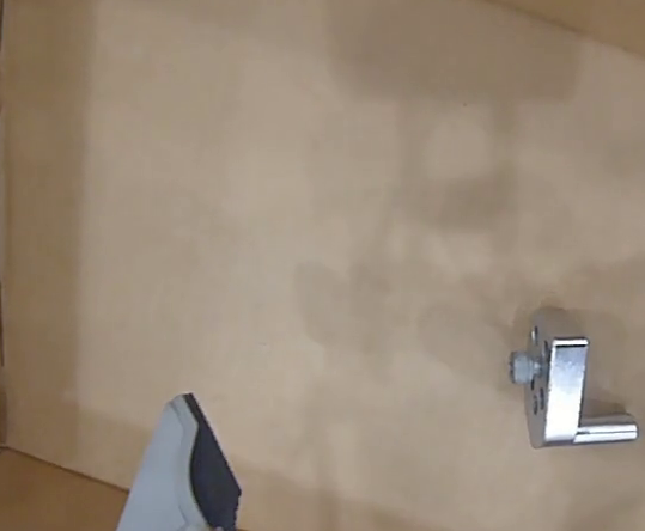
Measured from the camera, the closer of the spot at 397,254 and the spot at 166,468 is the spot at 166,468.
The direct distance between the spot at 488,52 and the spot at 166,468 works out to 5.1 inches.
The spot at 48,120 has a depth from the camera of 8.0 inches.
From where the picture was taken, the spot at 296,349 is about 7.7 inches away.
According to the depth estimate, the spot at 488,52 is 6.2 inches from the camera.
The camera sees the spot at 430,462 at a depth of 7.5 inches.
